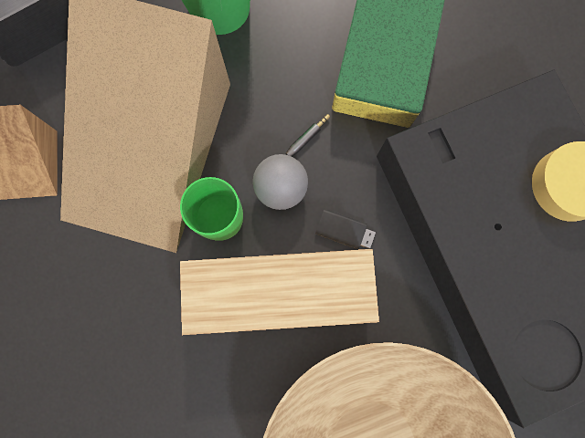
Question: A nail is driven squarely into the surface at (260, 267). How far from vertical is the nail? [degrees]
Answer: 0 deg.

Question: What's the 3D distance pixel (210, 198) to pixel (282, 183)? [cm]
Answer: 6.9 cm.

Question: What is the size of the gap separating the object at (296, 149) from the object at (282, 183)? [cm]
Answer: 0.9 cm.

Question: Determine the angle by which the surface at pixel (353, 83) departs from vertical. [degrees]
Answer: 90 deg.

